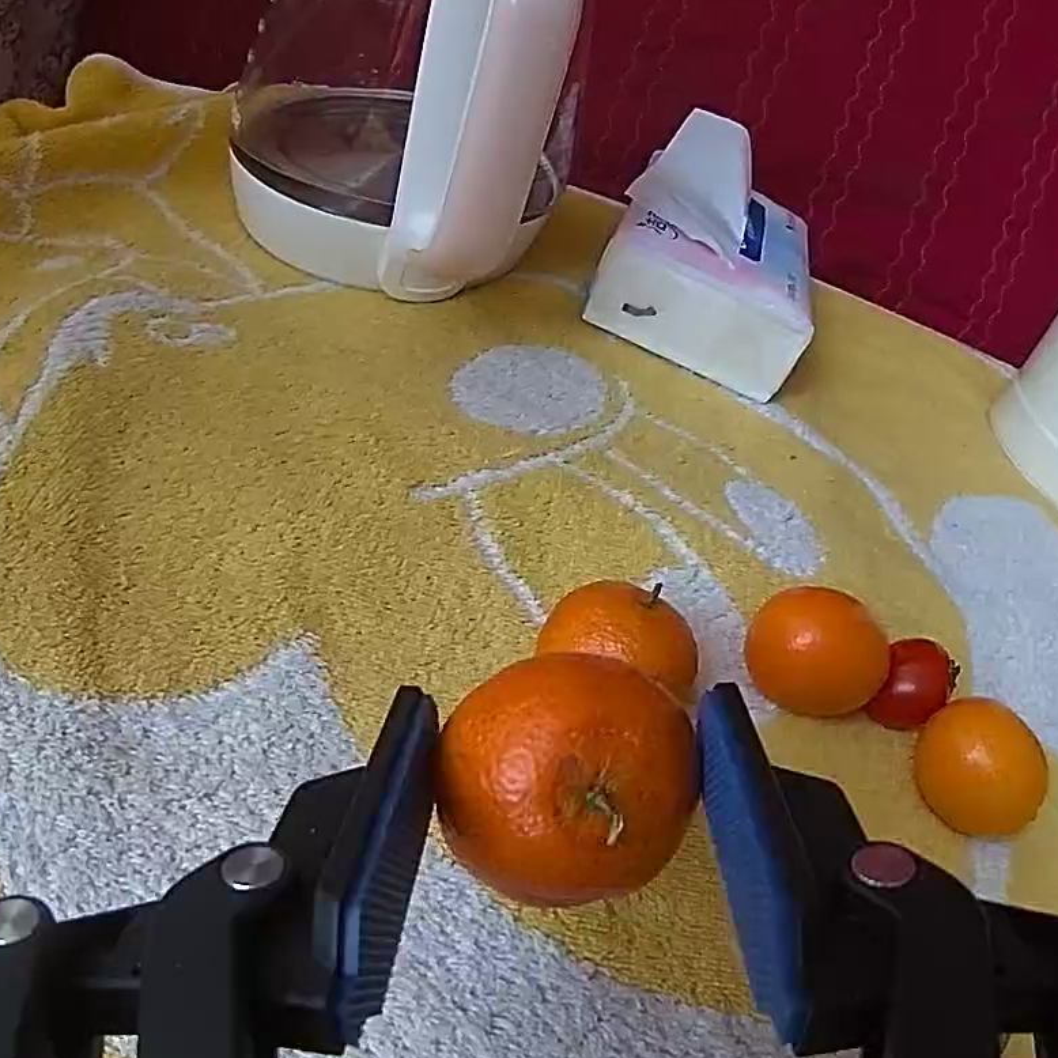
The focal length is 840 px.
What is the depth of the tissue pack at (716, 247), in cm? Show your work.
Real size ≈ 8.7 cm
Edge pixels: (629, 206), (810, 291)
Apparent size = √((810 − 629)² + (291 − 206)²) = 200 px
Depth = focal length × real size ÷ apparent size = 840 × 8.7 ÷ 200 = 36.5 cm
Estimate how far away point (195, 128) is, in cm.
33.6
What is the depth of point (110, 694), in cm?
16.5
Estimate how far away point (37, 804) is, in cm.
14.0
